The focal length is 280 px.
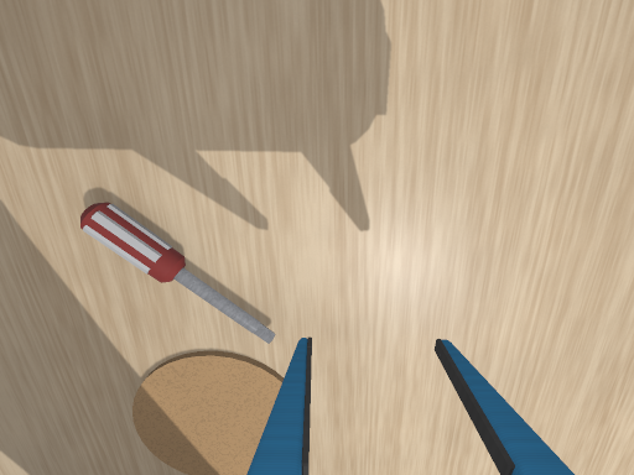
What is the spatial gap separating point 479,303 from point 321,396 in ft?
0.346

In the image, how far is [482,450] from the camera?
0.185 metres

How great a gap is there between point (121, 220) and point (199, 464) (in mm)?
167

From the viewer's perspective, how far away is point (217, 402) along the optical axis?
0.549ft

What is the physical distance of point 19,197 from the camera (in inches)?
5.23

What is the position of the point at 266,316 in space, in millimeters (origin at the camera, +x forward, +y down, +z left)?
(153, 42, 27)

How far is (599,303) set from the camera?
149 mm

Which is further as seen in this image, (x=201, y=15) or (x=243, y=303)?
(x=243, y=303)

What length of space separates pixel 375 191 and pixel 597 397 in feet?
0.615

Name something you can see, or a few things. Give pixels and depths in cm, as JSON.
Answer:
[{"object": "screwdriver", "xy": [159, 259], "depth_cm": 12.7}, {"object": "coaster", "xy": [206, 411], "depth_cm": 17.0}]

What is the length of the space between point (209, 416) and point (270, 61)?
193mm

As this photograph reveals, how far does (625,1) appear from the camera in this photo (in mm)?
107

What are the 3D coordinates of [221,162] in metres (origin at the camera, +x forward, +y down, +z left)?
(0.127, -0.034, 0.043)

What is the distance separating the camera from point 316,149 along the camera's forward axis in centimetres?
12.5

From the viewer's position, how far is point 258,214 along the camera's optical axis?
13.5 cm

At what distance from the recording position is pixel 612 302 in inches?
5.86

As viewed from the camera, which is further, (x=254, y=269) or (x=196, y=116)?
(x=254, y=269)

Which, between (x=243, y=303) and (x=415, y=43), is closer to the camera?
(x=415, y=43)
